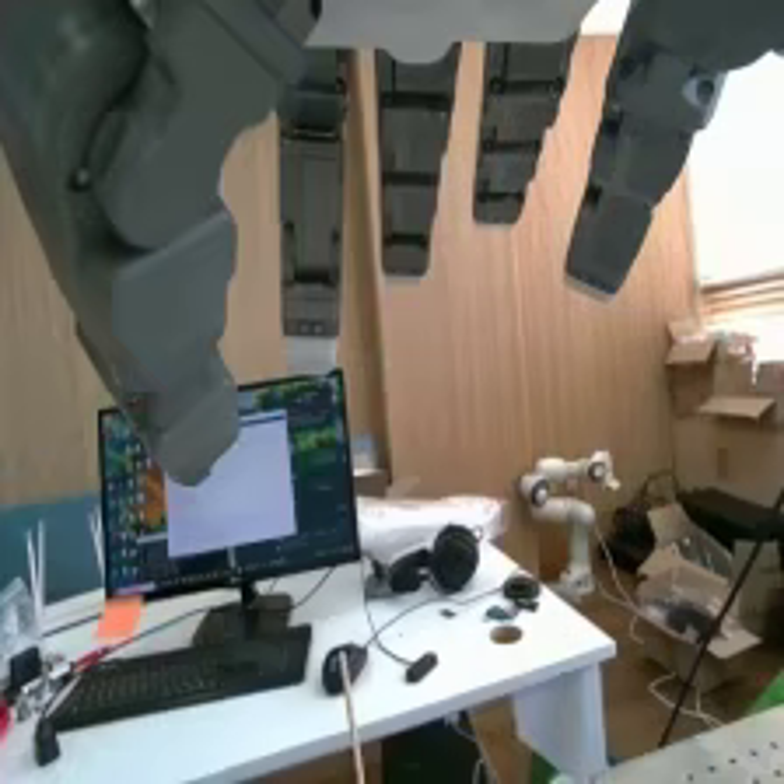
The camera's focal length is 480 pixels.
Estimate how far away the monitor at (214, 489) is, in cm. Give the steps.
Real size ~ 54.4 cm
Edge pixels: (102, 504), (352, 471)
Size in pixels = sqrt((352 - 102)**2 + (504 - 471)**2) = 252 px
Depth = focal length * real size / size in pixels = 480 * 54.4 / 252 = 103.6 cm
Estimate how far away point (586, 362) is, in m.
3.004
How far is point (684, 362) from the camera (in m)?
2.936
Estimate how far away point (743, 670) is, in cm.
195.0
